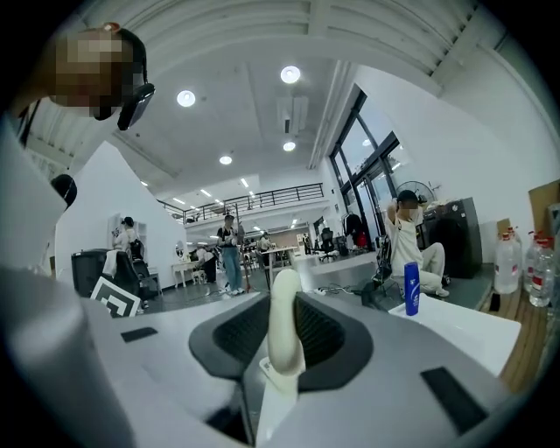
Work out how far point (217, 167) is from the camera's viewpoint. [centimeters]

Approximately 588.6 centimeters.

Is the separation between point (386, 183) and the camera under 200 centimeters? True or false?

False.

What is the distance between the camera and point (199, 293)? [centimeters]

About 256.5 centimeters from the camera.

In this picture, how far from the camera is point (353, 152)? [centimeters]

Approximately 382.7 centimeters.

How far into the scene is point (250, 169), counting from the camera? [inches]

250.5 inches, roughly.

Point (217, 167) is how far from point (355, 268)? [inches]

Somewhere around 274.2 inches.

